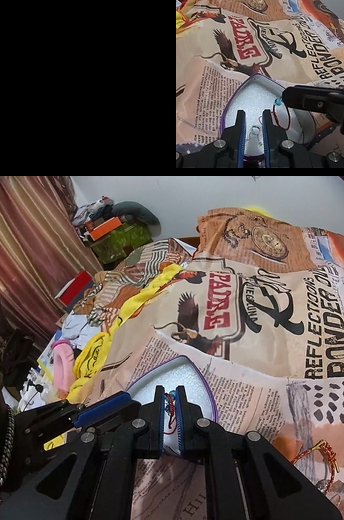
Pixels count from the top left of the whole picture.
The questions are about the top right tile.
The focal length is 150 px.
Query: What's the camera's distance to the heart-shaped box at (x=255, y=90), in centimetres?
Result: 18.1
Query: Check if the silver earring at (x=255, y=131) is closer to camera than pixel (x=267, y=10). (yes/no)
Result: Yes
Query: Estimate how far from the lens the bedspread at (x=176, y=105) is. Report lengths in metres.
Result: 0.150
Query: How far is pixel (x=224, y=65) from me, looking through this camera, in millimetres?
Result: 212
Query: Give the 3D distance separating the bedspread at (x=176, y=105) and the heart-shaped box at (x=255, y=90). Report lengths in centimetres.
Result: 9.4
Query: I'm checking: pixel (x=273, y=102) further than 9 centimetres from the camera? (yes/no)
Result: Yes
